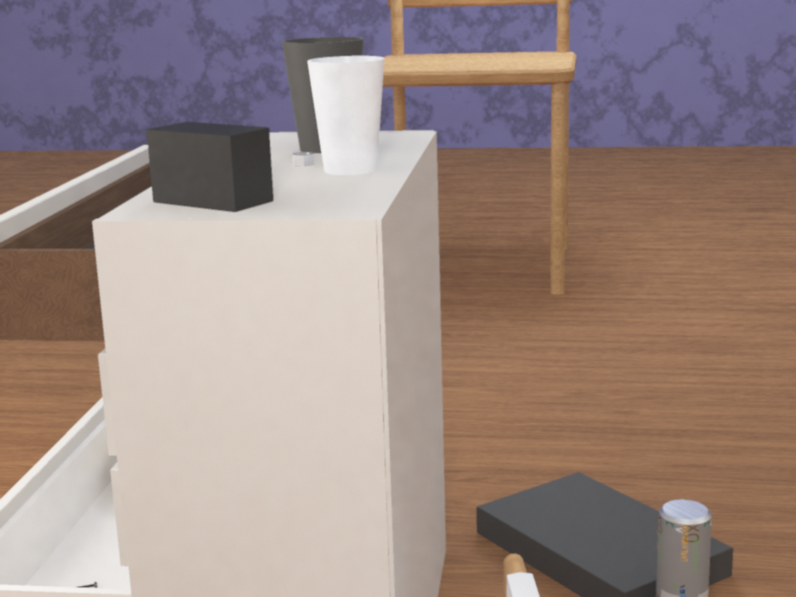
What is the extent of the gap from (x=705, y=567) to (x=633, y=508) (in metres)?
0.23

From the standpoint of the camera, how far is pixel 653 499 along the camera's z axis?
5.110ft

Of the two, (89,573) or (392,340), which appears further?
(89,573)

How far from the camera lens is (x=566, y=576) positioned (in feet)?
4.41

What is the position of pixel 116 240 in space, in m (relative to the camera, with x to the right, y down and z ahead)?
(-0.213, -0.044, 0.909)

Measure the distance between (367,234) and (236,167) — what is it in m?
0.12

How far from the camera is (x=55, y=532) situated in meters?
1.24

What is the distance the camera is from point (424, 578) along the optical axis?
3.922 feet

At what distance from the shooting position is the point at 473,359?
211.0 cm

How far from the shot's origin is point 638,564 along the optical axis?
132.3cm

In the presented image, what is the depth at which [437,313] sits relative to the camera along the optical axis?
1.32 metres

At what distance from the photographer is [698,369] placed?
2025 mm

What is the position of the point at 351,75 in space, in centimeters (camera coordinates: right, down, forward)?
(-4.0, -19.1, 103.2)

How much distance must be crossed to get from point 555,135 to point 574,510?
1112 millimetres

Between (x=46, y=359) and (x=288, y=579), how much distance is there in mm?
1335

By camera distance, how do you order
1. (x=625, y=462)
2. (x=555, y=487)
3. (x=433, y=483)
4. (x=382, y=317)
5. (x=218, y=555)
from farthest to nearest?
(x=625, y=462) → (x=555, y=487) → (x=433, y=483) → (x=218, y=555) → (x=382, y=317)
